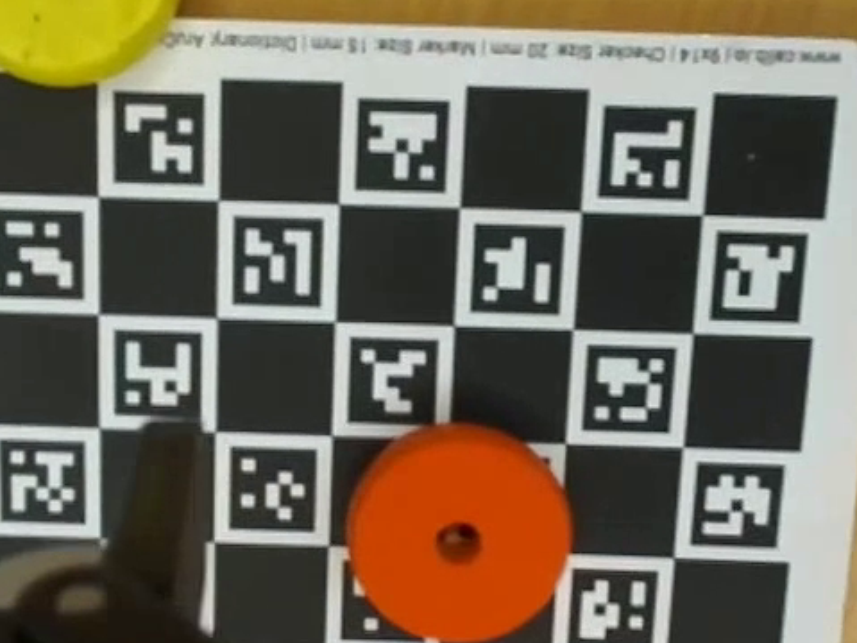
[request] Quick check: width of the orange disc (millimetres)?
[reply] Probably around 36 mm.
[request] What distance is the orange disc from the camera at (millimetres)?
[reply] Around 216 mm.
